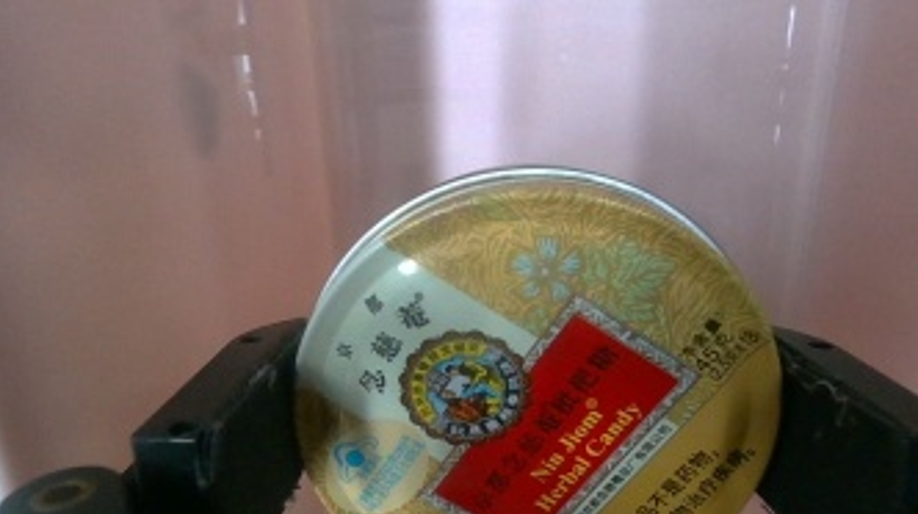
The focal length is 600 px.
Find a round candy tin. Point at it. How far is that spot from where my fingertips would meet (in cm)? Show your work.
Where the fingertips would meet: at (511, 366), depth ≈ 11.2 cm
Round candy tin: at (540, 355), depth ≈ 7.9 cm
Ahead = object depth - fingertip depth = 7.9 - 11.2 = -3.3 cm
Right of the fingertips ≈ 0.1 cm
Down from the fingertips ≈ -0.3 cm
Distance = √(ahead² + right² + down²) = √((-3.3)² + 0.1² + (-0.3)²) = 3.3 cm
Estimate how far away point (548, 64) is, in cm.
16.7
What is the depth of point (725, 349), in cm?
7.9
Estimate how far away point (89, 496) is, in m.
0.063
